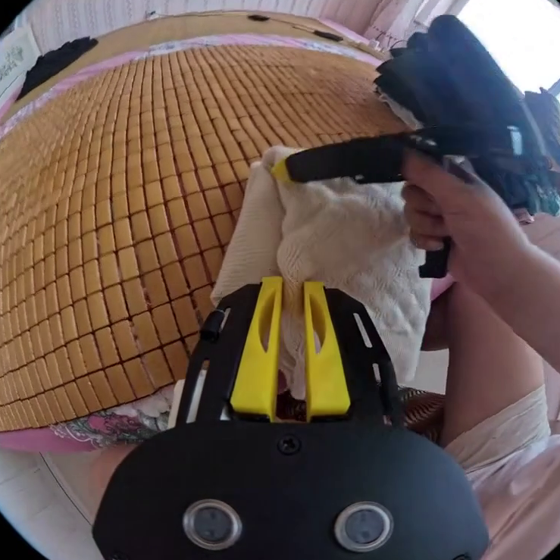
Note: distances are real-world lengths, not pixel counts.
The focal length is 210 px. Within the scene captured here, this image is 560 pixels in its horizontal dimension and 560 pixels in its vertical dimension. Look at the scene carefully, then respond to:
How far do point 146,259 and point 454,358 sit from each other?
0.617 meters

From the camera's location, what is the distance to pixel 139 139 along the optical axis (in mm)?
320

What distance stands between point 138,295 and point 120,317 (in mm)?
39

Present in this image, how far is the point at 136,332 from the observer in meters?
0.237

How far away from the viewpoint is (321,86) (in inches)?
19.78

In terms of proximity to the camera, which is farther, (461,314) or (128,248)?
(461,314)

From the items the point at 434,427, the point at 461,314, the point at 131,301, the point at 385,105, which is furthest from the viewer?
the point at 385,105

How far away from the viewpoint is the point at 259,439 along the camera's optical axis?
0.157 ft

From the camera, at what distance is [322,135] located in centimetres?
41.1

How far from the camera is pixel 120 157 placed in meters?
0.298

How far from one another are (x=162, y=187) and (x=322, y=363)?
13.94 inches

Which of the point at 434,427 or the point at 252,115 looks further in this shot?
the point at 252,115

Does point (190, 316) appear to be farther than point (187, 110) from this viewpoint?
No

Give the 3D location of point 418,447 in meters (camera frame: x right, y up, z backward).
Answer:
(0.037, -0.047, -0.040)

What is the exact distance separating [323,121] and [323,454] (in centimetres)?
59.1

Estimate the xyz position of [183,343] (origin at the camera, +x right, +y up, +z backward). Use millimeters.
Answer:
(-122, -79, -247)

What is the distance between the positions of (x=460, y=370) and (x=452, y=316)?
0.449 ft

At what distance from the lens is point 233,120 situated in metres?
0.378

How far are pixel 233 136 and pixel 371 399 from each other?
18.22 inches

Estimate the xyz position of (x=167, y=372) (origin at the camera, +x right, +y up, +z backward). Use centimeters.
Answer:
(-14.2, -11.4, -23.4)

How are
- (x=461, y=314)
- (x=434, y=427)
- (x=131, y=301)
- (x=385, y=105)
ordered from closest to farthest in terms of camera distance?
(x=131, y=301), (x=434, y=427), (x=461, y=314), (x=385, y=105)

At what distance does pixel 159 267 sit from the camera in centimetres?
26.6

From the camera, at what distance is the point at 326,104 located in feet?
1.535
